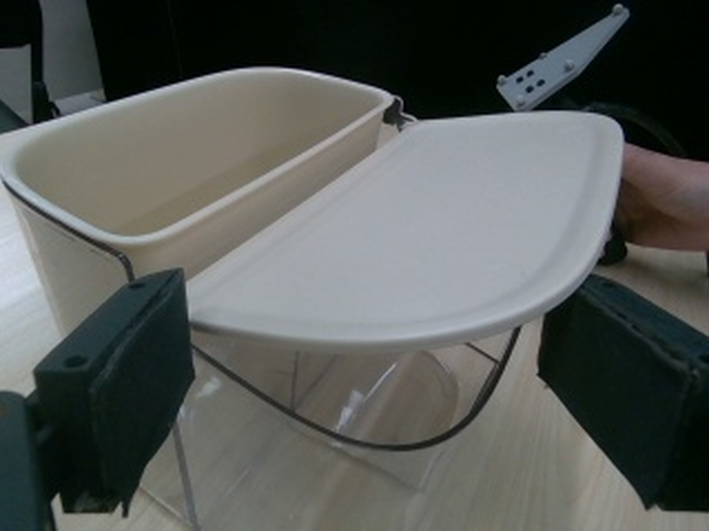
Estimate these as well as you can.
1. Judging by depth only, is the box at pixel (x=180, y=167) nearer to the viewer than point (x=83, y=235)? Yes or no?
no
2. how far between point (x=415, y=419) and point (x=486, y=401)
Report lengths in centimetres. Reply in plain English.
They're about 3.8 centimeters apart.
3. Quick one: depth of point (x=25, y=255) in centimetres? Reply in plain English.
30.2 centimeters or so.
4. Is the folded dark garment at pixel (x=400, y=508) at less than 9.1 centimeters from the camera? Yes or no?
I don't see any folded dark garment in this image.
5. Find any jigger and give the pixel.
The camera can't see the jigger from here.
